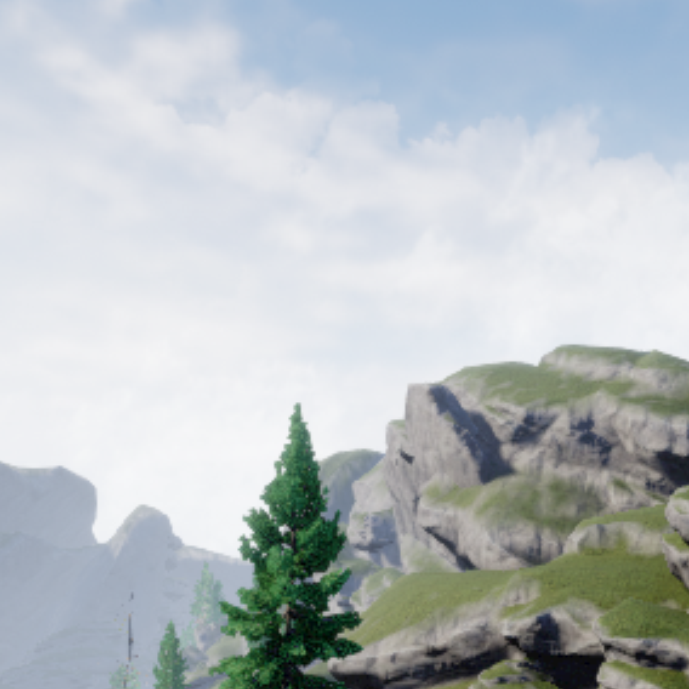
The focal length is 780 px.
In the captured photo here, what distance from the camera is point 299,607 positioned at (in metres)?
26.9

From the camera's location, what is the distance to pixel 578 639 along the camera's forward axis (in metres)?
48.5

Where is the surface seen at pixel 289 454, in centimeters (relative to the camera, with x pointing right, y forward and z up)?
(-168, 2838, -416)

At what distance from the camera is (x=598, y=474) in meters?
72.4

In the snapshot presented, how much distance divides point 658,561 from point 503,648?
13.5 meters

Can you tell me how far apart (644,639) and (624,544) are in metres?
18.3

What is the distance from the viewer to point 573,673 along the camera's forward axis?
4893 cm

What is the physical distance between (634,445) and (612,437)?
297 centimetres

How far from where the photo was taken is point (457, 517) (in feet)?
252

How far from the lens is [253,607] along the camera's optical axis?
87.4 feet

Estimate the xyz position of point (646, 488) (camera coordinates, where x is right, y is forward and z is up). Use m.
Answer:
(29.11, 69.67, -14.33)

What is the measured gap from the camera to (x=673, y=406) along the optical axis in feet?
231

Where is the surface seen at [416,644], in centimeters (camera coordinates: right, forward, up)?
(543, 5558, -2237)

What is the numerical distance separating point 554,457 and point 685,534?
96.3 ft

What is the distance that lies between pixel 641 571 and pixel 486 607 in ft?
38.6

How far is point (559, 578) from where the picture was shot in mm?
53964

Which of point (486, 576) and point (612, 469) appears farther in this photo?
point (612, 469)

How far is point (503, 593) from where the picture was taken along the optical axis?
55328mm

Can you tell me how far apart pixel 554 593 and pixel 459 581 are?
12118mm
